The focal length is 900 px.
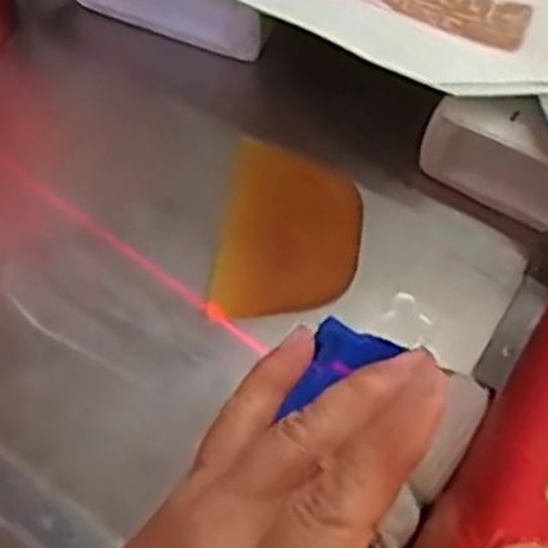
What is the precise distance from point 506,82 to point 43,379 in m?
0.221

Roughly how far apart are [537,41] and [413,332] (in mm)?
131

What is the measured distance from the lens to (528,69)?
0.368 meters

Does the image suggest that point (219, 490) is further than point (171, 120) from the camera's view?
No

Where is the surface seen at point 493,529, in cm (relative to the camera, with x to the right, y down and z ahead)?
(5.5, 6.3, 24.5)

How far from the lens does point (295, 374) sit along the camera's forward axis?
30.5 cm

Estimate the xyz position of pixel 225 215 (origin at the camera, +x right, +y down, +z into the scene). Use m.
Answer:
(-0.021, -0.026, 0.391)

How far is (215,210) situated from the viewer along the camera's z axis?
15.42 inches

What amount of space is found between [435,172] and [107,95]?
159 mm

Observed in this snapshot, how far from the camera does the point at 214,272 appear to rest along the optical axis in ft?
1.249

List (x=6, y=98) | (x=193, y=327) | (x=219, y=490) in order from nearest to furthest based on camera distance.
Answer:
(x=219, y=490)
(x=193, y=327)
(x=6, y=98)

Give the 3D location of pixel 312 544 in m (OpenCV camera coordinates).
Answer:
(0.009, 0.067, 0.241)

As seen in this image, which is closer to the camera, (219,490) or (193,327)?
(219,490)

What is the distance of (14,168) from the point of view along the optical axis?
40.5 centimetres

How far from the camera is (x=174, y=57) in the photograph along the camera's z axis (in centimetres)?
45.7

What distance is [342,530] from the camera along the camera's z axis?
0.241 metres

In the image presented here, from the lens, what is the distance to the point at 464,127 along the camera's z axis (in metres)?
0.379

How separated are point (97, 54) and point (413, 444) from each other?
0.284 meters

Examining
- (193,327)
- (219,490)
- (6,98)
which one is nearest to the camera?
(219,490)

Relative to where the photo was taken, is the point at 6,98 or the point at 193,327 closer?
the point at 193,327

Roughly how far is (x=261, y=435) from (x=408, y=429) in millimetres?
61

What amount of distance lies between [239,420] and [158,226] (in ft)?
0.371

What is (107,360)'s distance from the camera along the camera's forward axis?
36.6cm
